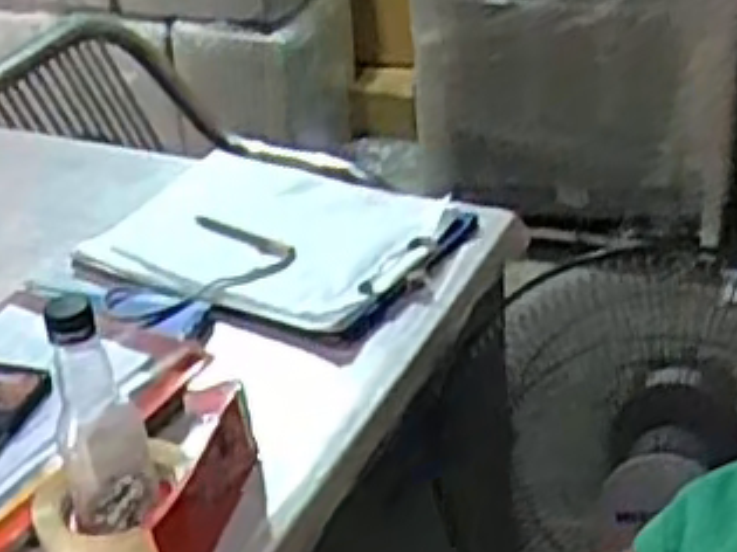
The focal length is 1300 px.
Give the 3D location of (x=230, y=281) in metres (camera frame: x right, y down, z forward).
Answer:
(-0.120, 0.005, 1.139)

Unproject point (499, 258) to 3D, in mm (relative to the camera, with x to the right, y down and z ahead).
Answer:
(120, -16, 1187)

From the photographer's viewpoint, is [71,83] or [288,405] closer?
[288,405]

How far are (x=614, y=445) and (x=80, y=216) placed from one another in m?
0.559

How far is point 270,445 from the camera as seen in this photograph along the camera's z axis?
1.032m

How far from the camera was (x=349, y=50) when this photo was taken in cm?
276.0

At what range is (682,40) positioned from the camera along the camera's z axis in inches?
86.61

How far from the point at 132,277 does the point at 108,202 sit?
5.86 inches

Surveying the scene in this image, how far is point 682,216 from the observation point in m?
2.473

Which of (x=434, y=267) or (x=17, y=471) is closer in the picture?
(x=17, y=471)

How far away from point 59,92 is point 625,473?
3.895 ft

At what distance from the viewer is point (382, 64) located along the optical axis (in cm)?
288.7

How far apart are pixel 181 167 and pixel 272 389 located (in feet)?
1.170

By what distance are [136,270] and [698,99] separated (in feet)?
4.686

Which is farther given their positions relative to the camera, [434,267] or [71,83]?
[71,83]

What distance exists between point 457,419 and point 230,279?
232 mm

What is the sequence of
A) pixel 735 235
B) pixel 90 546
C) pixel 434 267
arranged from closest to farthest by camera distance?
pixel 90 546 < pixel 434 267 < pixel 735 235

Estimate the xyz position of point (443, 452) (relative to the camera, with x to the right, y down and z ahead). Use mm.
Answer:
(64, 151, 1112)

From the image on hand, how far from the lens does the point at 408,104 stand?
9.607 feet

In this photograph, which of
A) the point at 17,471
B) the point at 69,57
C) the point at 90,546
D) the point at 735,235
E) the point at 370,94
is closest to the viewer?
the point at 90,546

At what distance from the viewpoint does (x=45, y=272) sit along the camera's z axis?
1.224 metres

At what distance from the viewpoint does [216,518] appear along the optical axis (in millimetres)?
890

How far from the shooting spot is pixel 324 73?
2.792 meters
